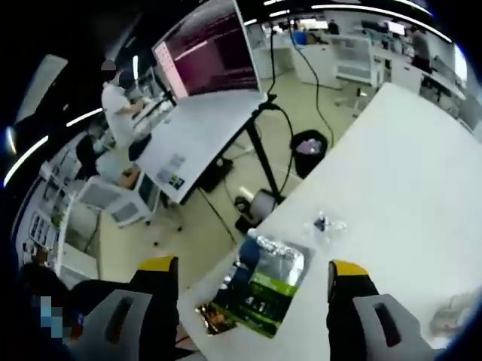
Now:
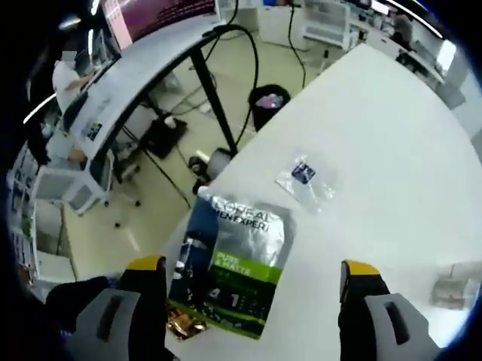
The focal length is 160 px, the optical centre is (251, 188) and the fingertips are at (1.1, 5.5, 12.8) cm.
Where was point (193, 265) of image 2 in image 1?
[238, 280]
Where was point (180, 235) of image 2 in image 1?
[230, 260]
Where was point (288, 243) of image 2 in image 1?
[305, 271]
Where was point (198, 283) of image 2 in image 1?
[238, 292]
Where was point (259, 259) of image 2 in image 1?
[284, 279]
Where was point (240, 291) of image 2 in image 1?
[267, 300]
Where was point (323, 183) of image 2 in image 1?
[335, 231]
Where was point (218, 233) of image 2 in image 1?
[258, 260]
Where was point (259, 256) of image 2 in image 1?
[284, 278]
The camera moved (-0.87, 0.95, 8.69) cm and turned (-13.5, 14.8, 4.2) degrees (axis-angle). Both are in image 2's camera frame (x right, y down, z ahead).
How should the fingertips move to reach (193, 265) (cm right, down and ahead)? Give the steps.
In image 1: (238, 280)
Lens distortion: too large to triangulate
Estimated depth ≈ 15.4 cm
Right of the camera ≈ -6.3 cm
Down from the camera ≈ 8.6 cm
Offset = (right, down, depth) − fingertips = (-6.3, 8.6, 15.4) − (1.1, 5.5, 12.8) = (-7.4, 3.1, 2.6) cm
Between the fingers? no
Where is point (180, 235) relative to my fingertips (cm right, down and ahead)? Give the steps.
In image 1: (230, 260)
Lens distortion: too large to triangulate
Estimated depth ≈ 17.0 cm
Right of the camera ≈ -8.4 cm
Down from the camera ≈ 5.5 cm
Offset = (right, down, depth) − fingertips = (-8.4, 5.5, 17.0) − (1.1, 5.5, 12.8) = (-9.5, 0.0, 4.2) cm
Between the fingers? no
